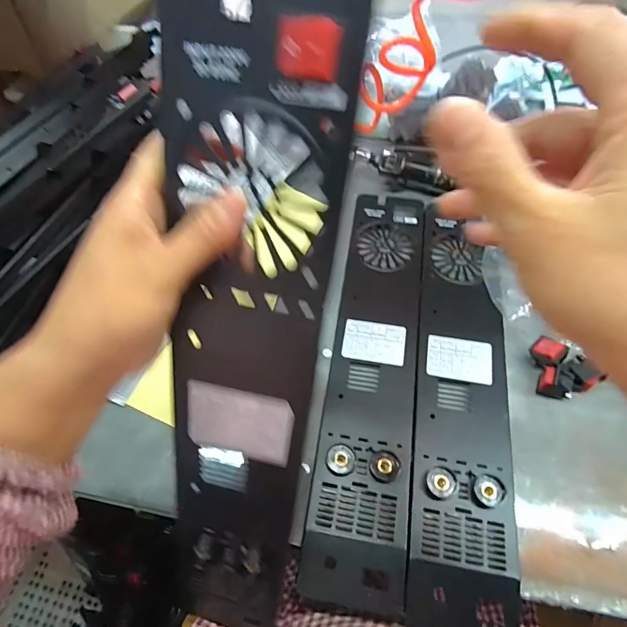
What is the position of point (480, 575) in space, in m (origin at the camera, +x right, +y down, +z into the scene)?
(0.148, 0.234, 0.350)

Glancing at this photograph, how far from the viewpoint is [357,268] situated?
0.532m

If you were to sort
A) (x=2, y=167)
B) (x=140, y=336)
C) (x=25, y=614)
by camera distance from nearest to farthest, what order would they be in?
(x=140, y=336) < (x=2, y=167) < (x=25, y=614)

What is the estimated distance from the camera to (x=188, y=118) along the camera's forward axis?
19.8cm

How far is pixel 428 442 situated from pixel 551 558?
5.72 inches

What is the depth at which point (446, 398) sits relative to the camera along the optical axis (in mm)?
442

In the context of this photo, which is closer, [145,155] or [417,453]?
[145,155]

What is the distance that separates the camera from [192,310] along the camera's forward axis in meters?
0.244

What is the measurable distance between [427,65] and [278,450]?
436 mm

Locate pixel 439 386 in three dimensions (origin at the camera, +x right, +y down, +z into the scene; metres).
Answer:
(0.140, 0.082, 0.448)

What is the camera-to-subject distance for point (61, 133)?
1.603 ft

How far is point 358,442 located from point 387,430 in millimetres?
34

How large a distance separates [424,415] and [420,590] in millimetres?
162

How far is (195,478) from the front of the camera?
0.985ft

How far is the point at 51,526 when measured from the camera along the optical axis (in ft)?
0.702

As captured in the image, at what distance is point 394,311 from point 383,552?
0.869 feet

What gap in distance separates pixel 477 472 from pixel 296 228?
0.320 meters

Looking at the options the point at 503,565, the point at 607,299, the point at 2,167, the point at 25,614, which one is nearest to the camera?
the point at 607,299

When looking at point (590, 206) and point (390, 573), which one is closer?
point (590, 206)

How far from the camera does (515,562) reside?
0.354 m

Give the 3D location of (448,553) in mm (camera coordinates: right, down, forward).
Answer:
(124, 220, 360)

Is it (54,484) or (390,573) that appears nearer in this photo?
(54,484)

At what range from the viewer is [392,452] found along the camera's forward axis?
40.7 cm
